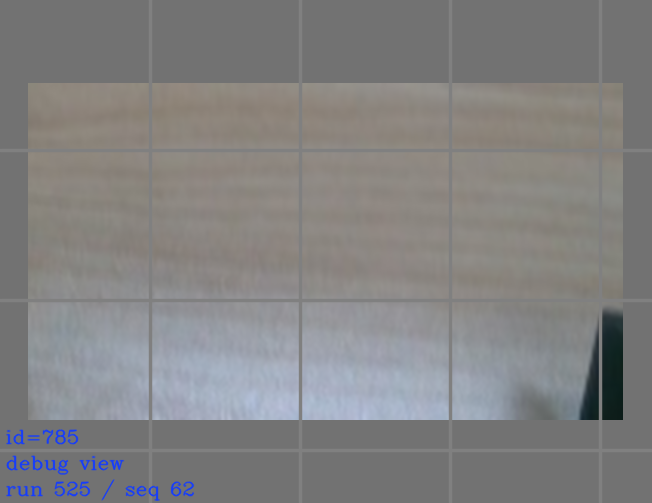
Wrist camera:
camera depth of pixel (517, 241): 0.126 m
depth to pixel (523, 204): 0.130 m
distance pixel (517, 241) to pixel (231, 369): 0.056 m
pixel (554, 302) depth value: 0.120 m
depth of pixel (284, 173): 0.127 m
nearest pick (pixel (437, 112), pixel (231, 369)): Pixel (231, 369)
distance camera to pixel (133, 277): 0.111 m
